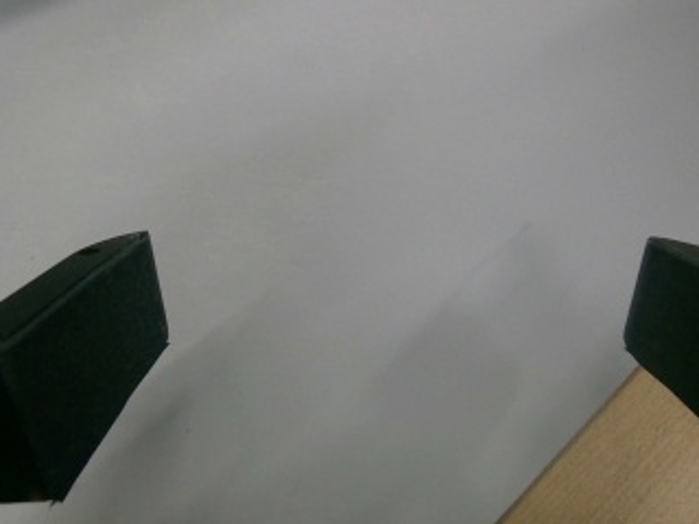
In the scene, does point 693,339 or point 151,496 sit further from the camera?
point 151,496

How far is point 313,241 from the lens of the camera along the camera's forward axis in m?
0.130

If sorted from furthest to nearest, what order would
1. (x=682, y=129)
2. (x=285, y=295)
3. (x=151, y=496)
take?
1. (x=682, y=129)
2. (x=285, y=295)
3. (x=151, y=496)

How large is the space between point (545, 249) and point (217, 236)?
9.1cm

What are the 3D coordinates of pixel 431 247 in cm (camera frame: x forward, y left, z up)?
(13.1, -2.3, 0.4)

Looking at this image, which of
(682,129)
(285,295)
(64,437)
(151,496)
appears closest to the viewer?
(64,437)

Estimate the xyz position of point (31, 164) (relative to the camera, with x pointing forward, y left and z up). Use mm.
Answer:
(135, 90, 28)

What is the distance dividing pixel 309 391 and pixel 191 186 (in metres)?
0.067

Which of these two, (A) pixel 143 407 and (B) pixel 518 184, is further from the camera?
(B) pixel 518 184

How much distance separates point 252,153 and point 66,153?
53mm

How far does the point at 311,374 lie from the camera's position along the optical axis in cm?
11.4

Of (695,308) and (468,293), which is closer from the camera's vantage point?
(695,308)

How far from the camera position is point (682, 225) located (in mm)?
139

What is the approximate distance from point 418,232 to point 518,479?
0.218 feet

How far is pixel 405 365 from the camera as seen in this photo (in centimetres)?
11.6

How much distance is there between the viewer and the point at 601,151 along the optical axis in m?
0.149

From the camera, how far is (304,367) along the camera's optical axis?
0.115m

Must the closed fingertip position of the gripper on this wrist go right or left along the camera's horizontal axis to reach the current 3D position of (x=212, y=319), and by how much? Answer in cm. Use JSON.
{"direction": "left", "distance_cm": 4.7}

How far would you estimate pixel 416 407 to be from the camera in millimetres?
112

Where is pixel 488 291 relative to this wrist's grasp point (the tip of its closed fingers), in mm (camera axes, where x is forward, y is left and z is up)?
(14, -24, -1)

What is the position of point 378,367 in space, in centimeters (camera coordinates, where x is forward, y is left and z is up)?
(11.6, -0.7, -2.6)

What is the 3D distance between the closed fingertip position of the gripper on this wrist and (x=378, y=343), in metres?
0.016

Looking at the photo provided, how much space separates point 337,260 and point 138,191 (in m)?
0.060

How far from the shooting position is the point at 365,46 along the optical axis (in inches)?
6.43

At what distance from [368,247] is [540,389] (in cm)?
5.7

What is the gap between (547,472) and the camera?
10.9 centimetres

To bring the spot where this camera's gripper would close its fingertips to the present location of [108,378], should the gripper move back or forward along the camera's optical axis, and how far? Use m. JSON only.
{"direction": "back", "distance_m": 0.039}
